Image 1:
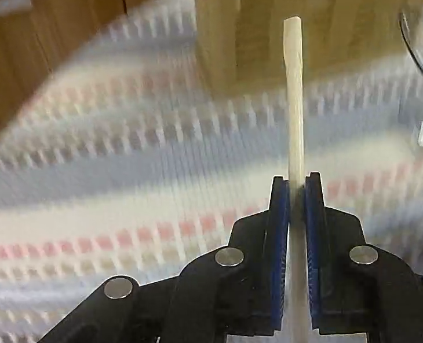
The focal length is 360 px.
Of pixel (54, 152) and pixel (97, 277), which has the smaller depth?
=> Pixel (97, 277).
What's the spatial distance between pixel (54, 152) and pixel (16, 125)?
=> ~5.3 cm.
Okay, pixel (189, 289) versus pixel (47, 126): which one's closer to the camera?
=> Pixel (189, 289).
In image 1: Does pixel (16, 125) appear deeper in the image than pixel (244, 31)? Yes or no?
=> Yes.
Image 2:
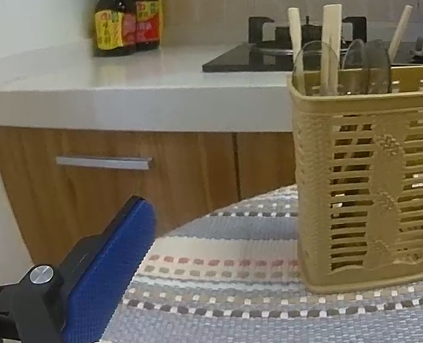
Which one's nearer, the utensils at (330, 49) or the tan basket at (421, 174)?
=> The tan basket.
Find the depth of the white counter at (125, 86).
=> ~39.4 cm.
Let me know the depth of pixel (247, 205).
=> ~35.9 cm.
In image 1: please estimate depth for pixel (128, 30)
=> ~30.9 cm.
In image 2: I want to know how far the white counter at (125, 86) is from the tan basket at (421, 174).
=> ~32.1 cm.
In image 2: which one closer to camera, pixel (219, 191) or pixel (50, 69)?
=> Pixel (219, 191).
